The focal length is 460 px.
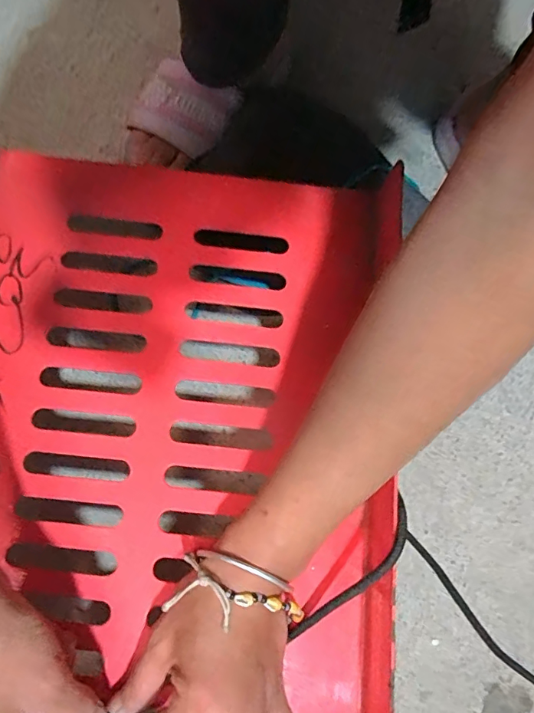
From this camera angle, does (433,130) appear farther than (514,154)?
Yes

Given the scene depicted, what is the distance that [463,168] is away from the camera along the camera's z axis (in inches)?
7.86

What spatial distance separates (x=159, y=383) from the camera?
314 millimetres

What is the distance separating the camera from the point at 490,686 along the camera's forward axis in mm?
346

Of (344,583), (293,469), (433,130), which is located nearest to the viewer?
(293,469)

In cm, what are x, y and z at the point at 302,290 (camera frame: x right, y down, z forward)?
(2.2, -4.4, 35.4)

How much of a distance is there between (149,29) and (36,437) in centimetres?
46.2

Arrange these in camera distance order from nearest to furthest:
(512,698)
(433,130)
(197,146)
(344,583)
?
1. (344,583)
2. (512,698)
3. (197,146)
4. (433,130)

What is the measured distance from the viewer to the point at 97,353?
1.045 ft

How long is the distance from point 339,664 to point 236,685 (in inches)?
4.38

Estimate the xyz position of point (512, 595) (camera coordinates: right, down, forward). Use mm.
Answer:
(198, 200, 374)

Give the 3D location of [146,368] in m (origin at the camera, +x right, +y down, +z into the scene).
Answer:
(-0.088, 0.011, 0.318)

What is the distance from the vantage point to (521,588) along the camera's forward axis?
14.86 inches

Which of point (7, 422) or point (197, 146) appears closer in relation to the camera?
point (7, 422)

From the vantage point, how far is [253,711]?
0.21 m

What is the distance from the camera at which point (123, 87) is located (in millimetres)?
504

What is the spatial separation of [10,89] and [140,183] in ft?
0.81

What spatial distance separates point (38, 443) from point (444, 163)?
1.491ft

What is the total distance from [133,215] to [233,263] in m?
0.09

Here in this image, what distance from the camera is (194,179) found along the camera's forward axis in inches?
14.65

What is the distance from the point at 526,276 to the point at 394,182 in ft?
0.65

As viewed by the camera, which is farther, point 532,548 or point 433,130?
point 433,130

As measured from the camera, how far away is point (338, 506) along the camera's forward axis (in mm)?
225
